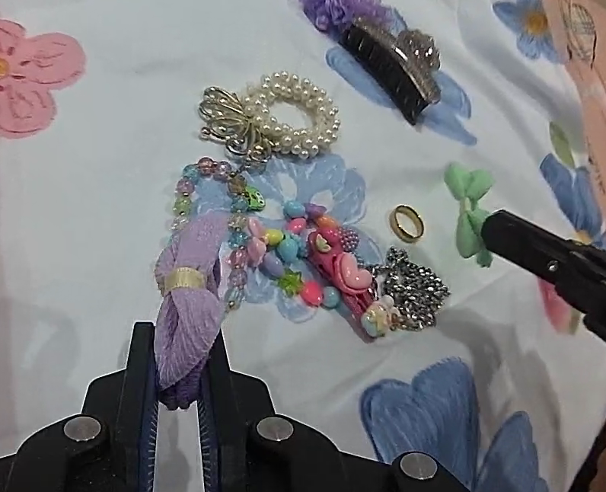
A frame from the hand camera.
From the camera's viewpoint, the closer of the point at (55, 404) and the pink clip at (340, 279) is the point at (55, 404).
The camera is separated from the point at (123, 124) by 20.3 centimetres.
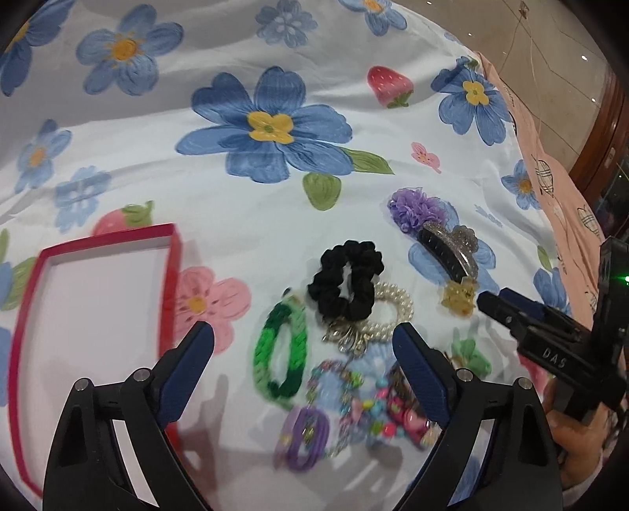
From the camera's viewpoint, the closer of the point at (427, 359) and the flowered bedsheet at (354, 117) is the point at (427, 359).
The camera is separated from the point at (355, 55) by 34.8 centimetres.
